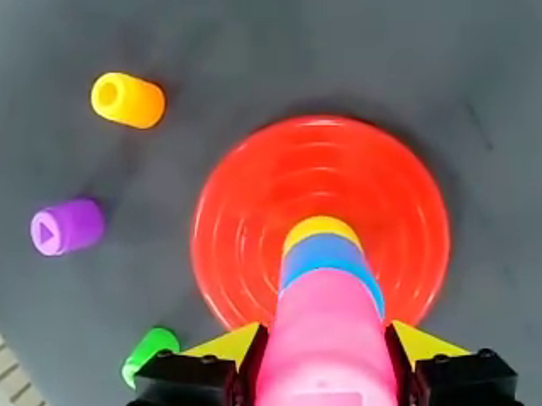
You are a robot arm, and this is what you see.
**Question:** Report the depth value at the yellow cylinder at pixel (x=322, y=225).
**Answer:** Approx. 19.7cm

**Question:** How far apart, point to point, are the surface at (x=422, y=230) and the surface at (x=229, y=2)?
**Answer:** Approx. 20.4cm

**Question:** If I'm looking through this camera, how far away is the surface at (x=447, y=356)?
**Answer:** Approx. 7.9cm

